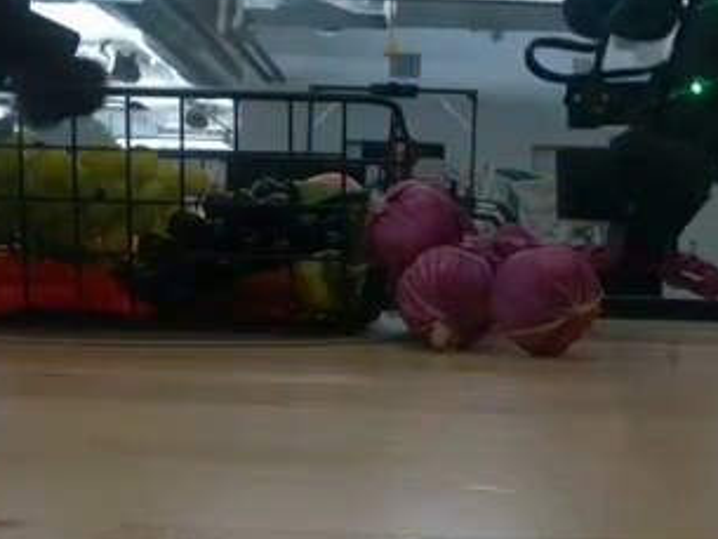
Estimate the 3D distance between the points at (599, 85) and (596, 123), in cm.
3.1
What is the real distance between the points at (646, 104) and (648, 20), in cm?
6.2
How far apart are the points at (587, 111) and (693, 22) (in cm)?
8.7
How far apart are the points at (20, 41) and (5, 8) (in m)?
0.058
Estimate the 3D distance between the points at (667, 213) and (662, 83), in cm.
8.6
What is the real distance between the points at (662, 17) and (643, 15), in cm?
1.4
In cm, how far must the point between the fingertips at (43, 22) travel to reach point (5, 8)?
2.6
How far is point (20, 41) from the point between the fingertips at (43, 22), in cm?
3.6
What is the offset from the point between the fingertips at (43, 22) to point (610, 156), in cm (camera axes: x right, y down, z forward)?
26.7, 5.1, 12.1
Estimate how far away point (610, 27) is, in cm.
52.8
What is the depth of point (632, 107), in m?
0.507
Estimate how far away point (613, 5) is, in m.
0.514
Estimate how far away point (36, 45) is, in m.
0.353
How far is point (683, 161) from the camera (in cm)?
43.4
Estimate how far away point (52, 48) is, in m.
0.352
